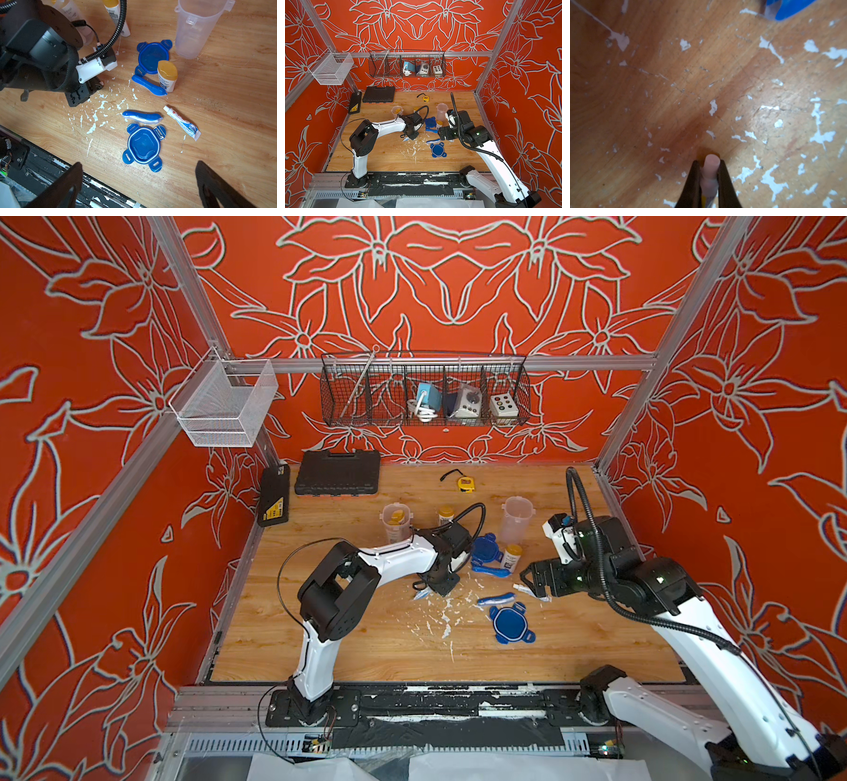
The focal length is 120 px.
(1) Distance between the yellow-capped bottle at (167,75) and the toothbrush at (147,87) please
A) 0.18 meters
B) 0.11 meters
Solution: B
(2) Distance between the point at (28,22) and the blue lid at (144,144) please
A) 0.47 meters
B) 0.29 meters
C) 1.21 meters
D) 0.75 meters
Solution: B
(3) Distance between the point at (180,168) and the point at (175,145) please
A) 0.09 meters
B) 0.03 meters
C) 0.02 meters
D) 0.05 meters
Solution: D
(4) Distance between the point at (221,169) and the point at (207,23) please
A) 0.28 meters
B) 0.58 meters
C) 2.55 meters
D) 1.22 meters
Solution: A
(5) Distance between the point at (144,58) and the point at (77,43) please
A) 0.10 meters
B) 0.42 meters
C) 0.20 meters
D) 0.05 meters
Solution: C
(6) What's the z-distance of the yellow-capped bottle at (167,75) from the camera?
A) 0.14 meters
B) 0.20 meters
C) 0.30 meters
Solution: B
(7) Which one is closer to the lens, the blue lid at (144,144) or the point at (28,22), in this image?
A) the blue lid at (144,144)
B) the point at (28,22)
Solution: B
(8) Give me the depth of the toothbrush at (147,87).
A) 0.31 meters
B) 0.17 meters
Solution: A
